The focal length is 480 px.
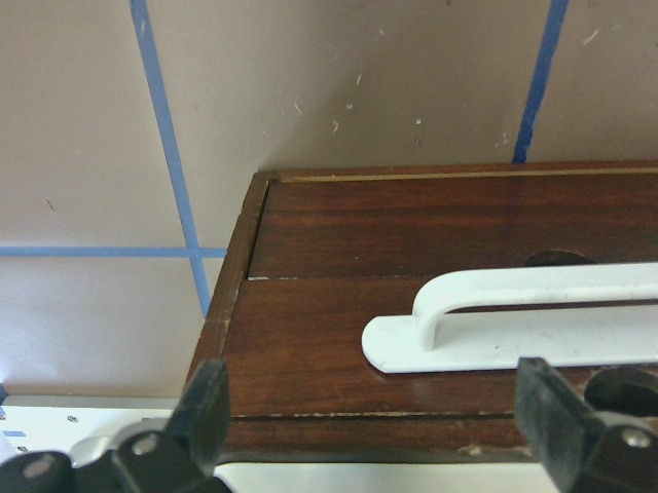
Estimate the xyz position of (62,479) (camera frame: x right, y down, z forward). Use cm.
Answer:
(-5.3, 4.5, 9.2)

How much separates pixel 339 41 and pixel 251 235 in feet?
0.414

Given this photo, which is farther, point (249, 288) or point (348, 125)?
point (348, 125)

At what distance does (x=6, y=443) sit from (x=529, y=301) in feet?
1.944

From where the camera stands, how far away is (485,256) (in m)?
0.248

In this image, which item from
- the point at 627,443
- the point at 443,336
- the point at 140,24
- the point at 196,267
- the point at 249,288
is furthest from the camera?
the point at 196,267

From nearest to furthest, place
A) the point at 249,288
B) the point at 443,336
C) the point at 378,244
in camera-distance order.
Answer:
the point at 443,336
the point at 249,288
the point at 378,244

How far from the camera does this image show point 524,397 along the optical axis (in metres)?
0.136

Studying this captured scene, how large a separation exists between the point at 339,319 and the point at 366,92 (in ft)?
0.509

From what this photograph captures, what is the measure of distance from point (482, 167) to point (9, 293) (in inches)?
15.79

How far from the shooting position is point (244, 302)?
22.9cm

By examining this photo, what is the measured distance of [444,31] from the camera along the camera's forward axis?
27.9cm

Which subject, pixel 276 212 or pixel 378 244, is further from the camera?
pixel 276 212

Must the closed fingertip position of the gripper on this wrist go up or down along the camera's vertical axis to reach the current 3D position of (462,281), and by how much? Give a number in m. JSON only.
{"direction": "up", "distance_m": 0.025}

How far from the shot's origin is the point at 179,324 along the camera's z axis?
43.0cm

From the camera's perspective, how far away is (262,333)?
0.702 ft

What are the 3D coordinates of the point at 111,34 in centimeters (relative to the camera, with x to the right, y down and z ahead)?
(-13.4, -12.6, 28.5)

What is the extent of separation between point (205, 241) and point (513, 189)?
0.228m

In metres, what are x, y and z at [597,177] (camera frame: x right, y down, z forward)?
(0.168, -0.044, 0.310)

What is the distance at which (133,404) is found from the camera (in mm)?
491

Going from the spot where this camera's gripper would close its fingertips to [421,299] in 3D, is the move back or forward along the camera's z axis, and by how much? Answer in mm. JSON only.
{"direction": "forward", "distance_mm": 28}

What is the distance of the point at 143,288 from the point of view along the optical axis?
0.405m

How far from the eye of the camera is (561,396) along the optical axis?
11.5cm

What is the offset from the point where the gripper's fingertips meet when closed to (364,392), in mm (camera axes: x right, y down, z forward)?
(-1, 18, 27)

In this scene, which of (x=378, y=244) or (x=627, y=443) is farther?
(x=378, y=244)

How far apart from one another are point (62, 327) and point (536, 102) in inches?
16.94

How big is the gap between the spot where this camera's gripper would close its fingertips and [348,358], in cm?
4.3
